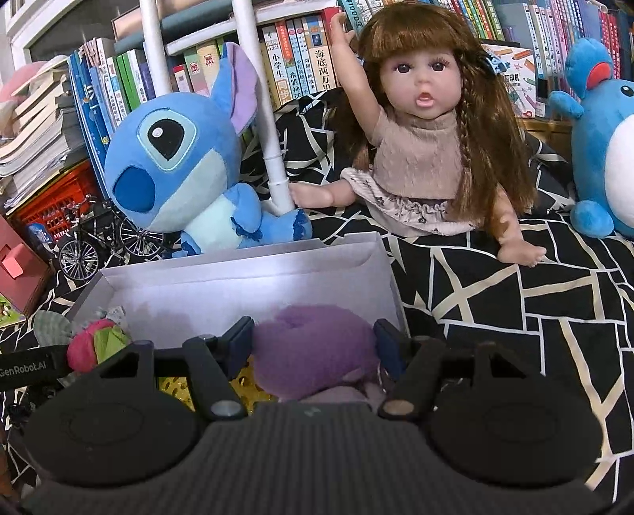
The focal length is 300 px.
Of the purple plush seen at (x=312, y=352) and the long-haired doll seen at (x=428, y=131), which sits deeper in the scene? The long-haired doll, by depth.
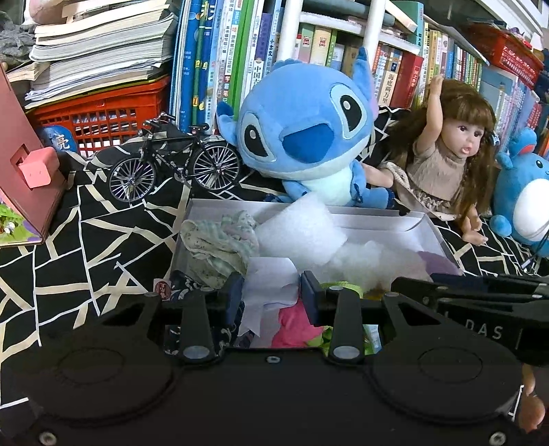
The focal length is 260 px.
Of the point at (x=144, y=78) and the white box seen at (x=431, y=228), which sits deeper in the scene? The white box seen at (x=431, y=228), by depth.
